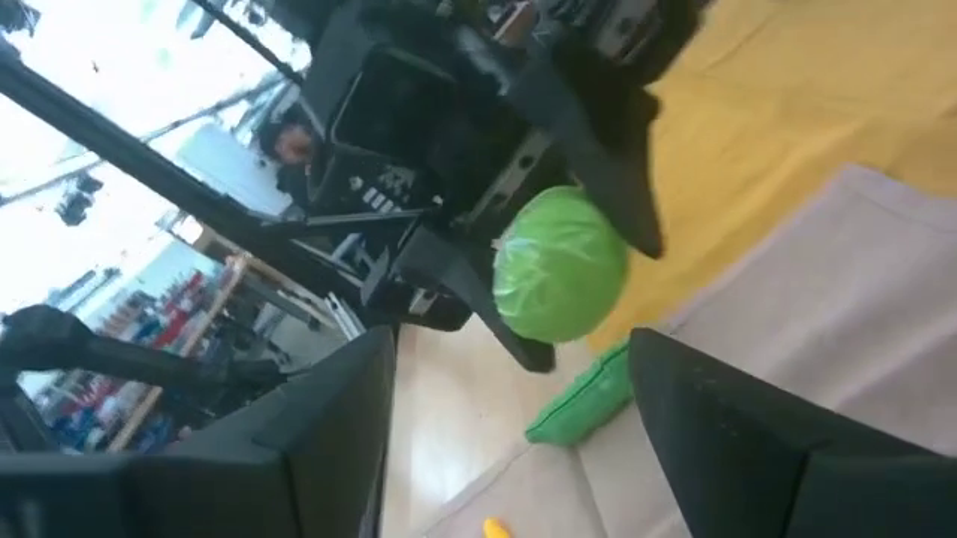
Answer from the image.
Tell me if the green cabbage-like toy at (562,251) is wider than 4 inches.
no
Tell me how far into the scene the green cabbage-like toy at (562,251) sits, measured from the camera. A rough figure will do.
around 14 centimetres
